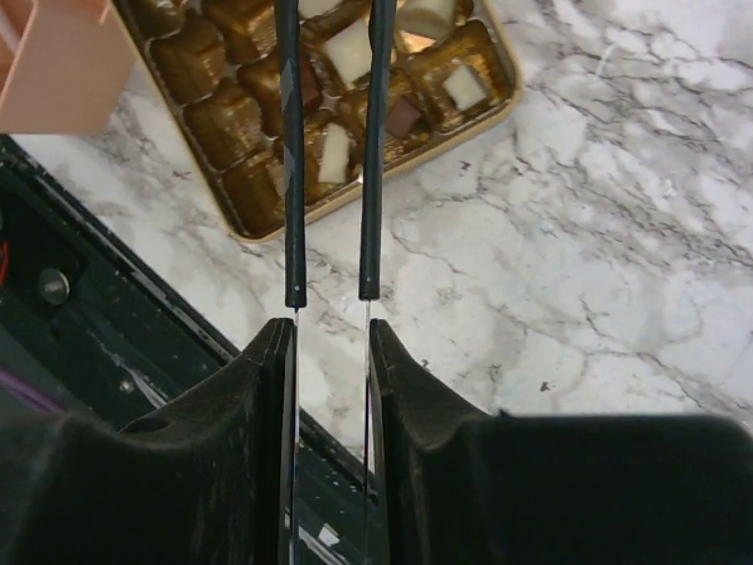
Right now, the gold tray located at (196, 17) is 0.219 meters from the gripper tips.
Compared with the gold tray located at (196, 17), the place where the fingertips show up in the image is lower.
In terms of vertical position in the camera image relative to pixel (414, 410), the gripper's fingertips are further up.
